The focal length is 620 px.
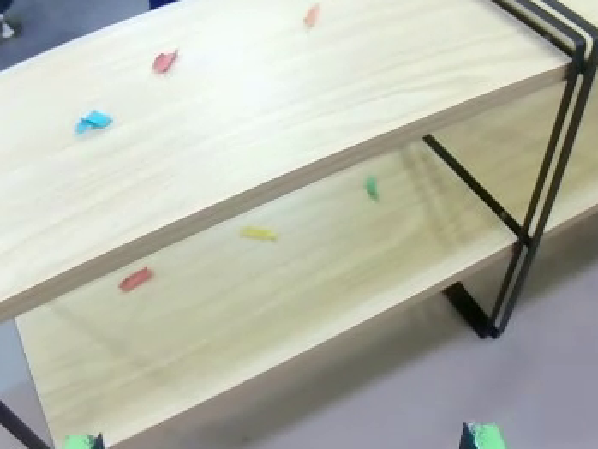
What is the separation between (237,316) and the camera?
1.525 ft

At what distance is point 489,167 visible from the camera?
55.2cm

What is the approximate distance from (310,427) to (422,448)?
4.25 inches

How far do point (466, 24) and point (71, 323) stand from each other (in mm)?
369

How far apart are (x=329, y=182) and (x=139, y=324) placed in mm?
208

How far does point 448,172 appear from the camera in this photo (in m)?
0.56

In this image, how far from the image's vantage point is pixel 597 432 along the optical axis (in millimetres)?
542

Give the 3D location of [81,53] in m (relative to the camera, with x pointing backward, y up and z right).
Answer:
(-0.385, 0.115, -0.142)

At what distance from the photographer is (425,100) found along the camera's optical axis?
0.34 m

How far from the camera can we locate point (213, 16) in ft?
1.32

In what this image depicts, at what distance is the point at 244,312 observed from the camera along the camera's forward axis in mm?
466

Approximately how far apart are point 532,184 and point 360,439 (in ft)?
0.93

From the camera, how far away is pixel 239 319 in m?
0.46

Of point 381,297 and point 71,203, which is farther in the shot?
point 381,297

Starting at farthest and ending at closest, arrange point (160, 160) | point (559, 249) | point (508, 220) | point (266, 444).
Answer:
1. point (559, 249)
2. point (266, 444)
3. point (508, 220)
4. point (160, 160)

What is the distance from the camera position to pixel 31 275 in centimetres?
26.8

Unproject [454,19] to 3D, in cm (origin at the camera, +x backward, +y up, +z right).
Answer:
(-39.0, 13.6, 10.3)

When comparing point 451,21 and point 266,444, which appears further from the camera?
point 266,444

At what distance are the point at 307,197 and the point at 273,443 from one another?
231mm

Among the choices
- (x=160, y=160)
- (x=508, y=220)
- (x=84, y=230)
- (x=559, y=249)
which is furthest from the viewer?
(x=559, y=249)

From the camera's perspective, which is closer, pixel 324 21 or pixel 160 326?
pixel 324 21

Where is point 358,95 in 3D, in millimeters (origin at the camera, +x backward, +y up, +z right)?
(-340, 72, 33)

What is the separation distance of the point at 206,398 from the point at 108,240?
0.604 feet
